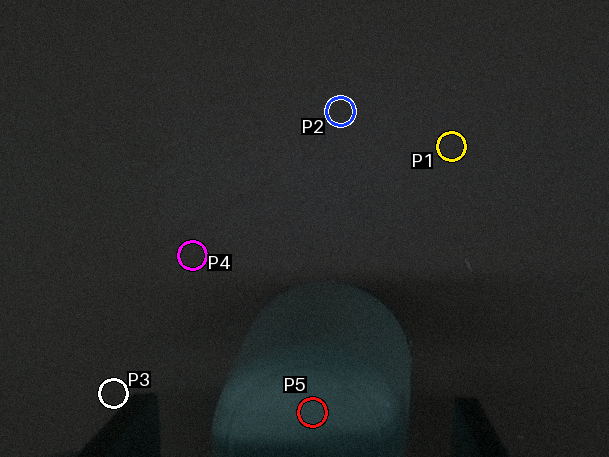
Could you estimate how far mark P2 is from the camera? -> 8.7 inches
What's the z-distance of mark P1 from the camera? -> 8.5 inches
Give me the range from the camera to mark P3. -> 9.2 inches
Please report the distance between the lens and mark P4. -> 9.0 inches
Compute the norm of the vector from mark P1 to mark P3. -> 7.4 inches
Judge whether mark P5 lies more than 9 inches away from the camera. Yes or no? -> no
